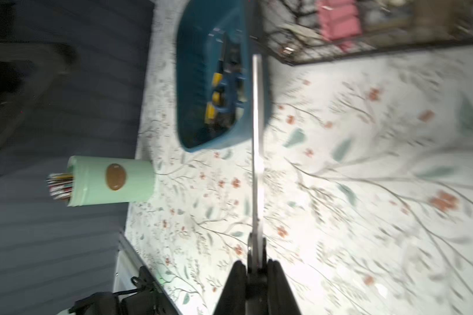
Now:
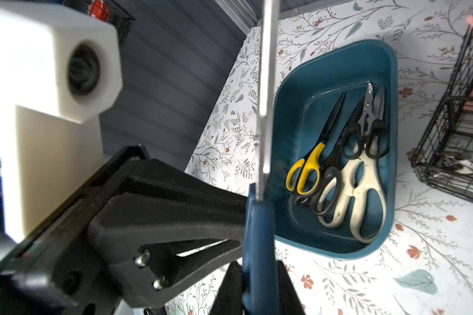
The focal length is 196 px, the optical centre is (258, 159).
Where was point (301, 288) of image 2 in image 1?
[233, 189]
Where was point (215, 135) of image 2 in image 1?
[152, 108]
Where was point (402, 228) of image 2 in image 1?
[282, 107]
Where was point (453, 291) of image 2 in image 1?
[313, 132]
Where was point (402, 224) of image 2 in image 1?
[281, 104]
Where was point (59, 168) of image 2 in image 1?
out of view
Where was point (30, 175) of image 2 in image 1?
out of view
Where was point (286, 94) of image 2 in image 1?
[183, 37]
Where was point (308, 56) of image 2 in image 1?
hidden
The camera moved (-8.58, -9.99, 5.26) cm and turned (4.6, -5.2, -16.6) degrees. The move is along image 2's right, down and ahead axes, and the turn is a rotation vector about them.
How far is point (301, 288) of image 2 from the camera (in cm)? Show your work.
Same point in image 1: (233, 189)
Lens distortion: small, but non-square pixels can throw off triangulation
Estimated depth: about 26.4 cm
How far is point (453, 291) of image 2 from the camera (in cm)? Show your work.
Same point in image 1: (313, 132)
Lens distortion: small, but non-square pixels can throw off triangulation
Estimated depth: about 17.6 cm
